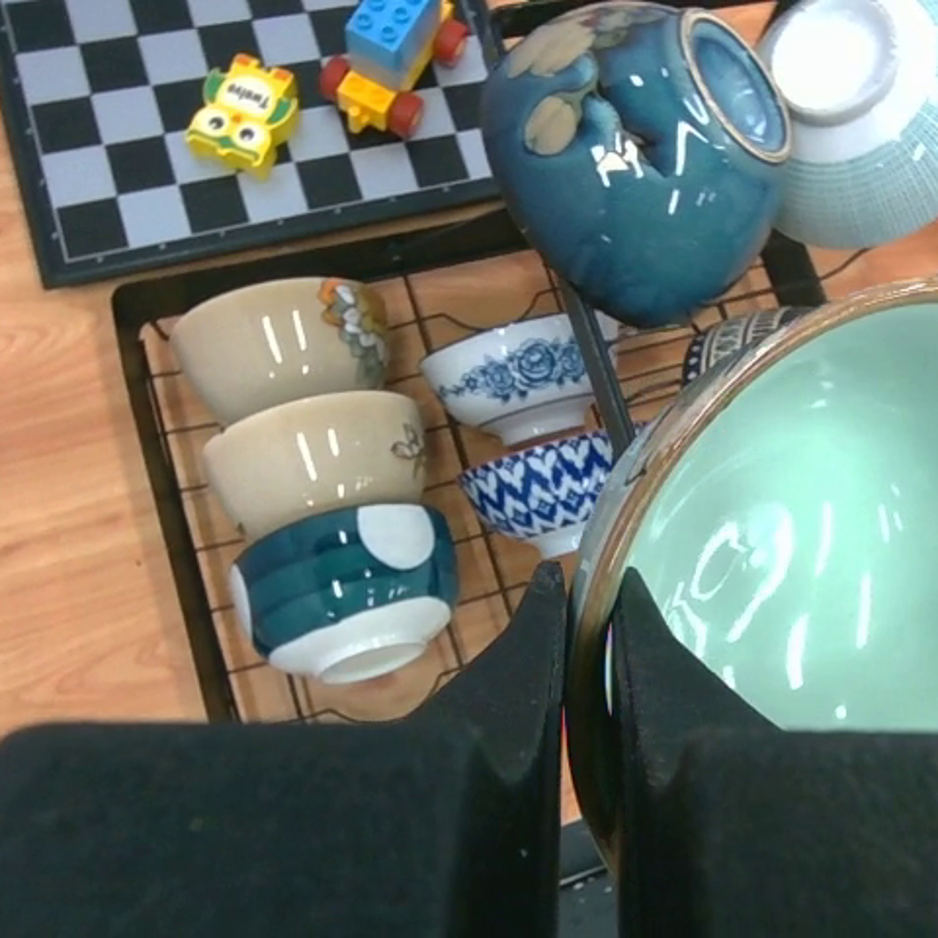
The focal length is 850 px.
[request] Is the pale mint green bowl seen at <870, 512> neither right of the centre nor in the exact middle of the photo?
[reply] no
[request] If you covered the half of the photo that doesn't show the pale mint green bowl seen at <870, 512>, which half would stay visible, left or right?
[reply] right
